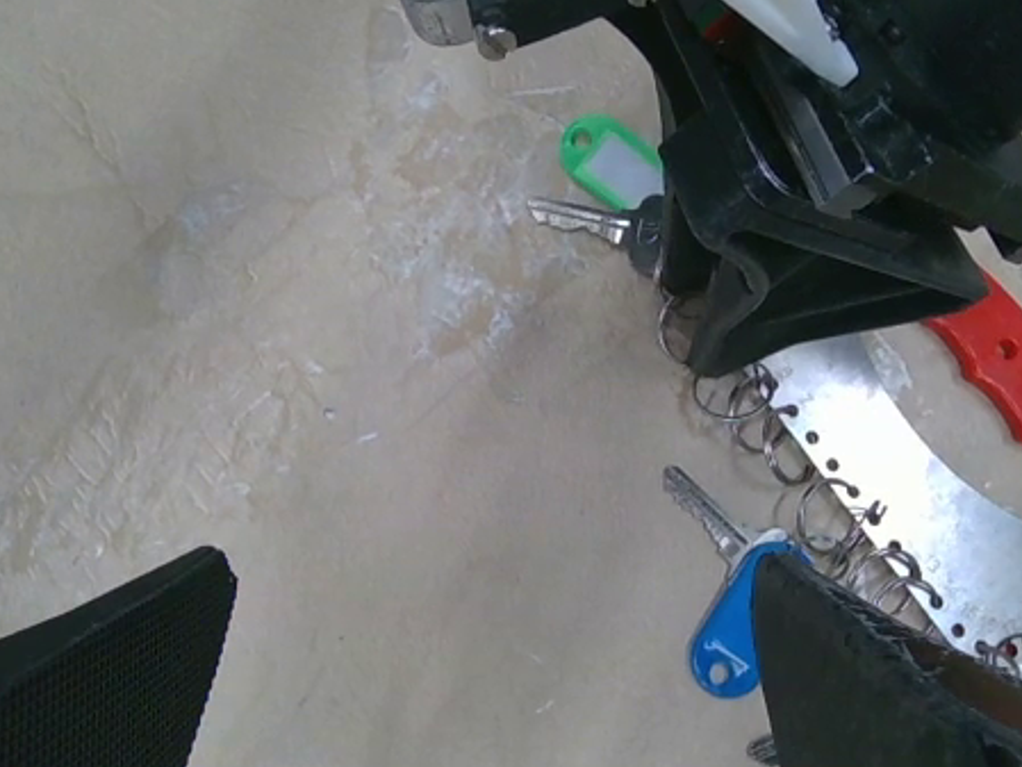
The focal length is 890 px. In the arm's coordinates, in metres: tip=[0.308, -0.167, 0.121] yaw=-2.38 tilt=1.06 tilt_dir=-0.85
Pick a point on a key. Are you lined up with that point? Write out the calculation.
Key: pixel (631, 231)
Spot straight below the gripper: (478, 599)
Offset right in the image ≈ 0.046 m
Offset up in the image ≈ 0.111 m
Image right, in the arm's axes = (cos(yaw), sin(yaw)) = (cos(-2.38), sin(-2.38)) = (-0.724, -0.690)
Image up, in the arm's axes = (-sin(yaw), cos(yaw)) = (0.690, -0.724)
Move = offset right · image right + offset up · image up = 0.046 · (-0.724, -0.690) + 0.111 · (0.690, -0.724) = (0.043, -0.112) m
Target = tip + move = (0.308, -0.167) + (0.043, -0.112) = (0.351, -0.279) m
Length of the move = √(0.043² + (-0.112)²) = 0.120 m
Lined up (within 0.02 m)? 0.120 ≥ 0.02, so no
